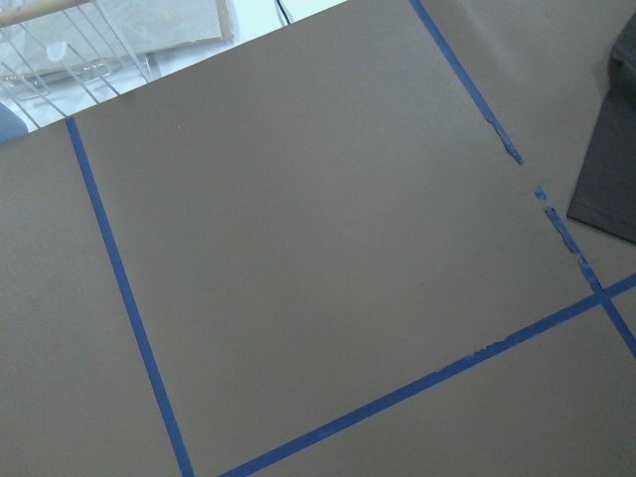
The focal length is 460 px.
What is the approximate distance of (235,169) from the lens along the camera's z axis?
18.72 inches

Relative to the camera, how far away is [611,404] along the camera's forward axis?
1.306ft

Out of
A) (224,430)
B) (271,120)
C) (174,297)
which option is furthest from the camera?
(271,120)

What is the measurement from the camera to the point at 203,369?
0.42 meters

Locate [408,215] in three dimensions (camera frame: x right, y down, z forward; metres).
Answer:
(0.089, -0.026, 0.453)

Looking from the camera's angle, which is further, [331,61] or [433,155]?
[331,61]

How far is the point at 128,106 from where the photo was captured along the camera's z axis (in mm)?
501

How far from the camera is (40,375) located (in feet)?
1.41

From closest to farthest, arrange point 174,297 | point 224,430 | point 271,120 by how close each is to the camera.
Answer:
1. point 224,430
2. point 174,297
3. point 271,120

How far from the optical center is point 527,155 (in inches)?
18.29

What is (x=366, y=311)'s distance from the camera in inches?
16.94

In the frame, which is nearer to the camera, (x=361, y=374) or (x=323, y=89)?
(x=361, y=374)

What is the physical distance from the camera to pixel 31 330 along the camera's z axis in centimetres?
44.0

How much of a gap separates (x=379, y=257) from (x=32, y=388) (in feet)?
1.13

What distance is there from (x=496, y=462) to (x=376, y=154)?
0.992ft

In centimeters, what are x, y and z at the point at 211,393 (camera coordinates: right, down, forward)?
(-9.7, 13.7, 41.7)

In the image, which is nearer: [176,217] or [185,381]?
[185,381]

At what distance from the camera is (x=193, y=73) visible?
509 millimetres

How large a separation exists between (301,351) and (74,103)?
0.42 meters

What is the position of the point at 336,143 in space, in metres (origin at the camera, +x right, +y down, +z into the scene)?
(0.019, -0.101, 0.478)

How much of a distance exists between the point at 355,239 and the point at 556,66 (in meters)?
0.29

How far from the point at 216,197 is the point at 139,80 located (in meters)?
0.24

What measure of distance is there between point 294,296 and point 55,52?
33.6 cm
